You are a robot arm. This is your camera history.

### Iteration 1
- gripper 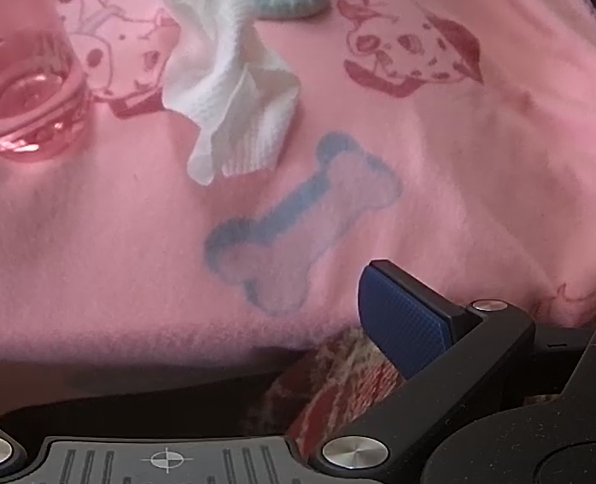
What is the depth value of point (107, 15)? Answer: 39.9 cm
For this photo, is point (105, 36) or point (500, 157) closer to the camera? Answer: point (500, 157)
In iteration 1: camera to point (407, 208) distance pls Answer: 32.2 cm

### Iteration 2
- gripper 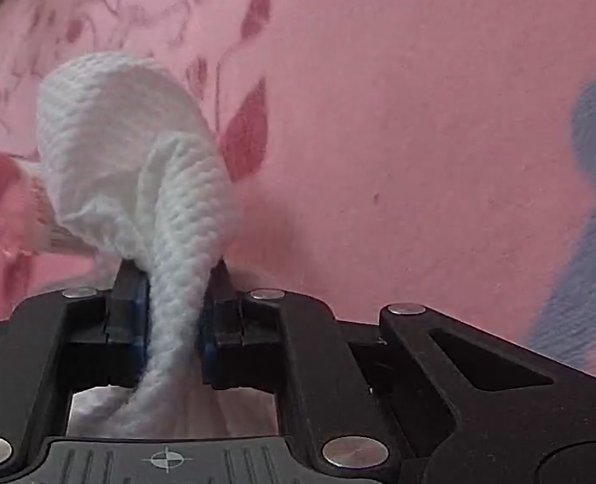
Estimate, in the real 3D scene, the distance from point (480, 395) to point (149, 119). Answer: 7.9 cm
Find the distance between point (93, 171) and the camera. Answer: 11.5 cm
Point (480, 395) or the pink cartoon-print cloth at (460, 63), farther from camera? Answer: the pink cartoon-print cloth at (460, 63)
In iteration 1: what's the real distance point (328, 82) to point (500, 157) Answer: 11.0 cm
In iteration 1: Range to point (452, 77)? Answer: 36.4 cm
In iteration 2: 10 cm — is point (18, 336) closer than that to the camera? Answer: yes
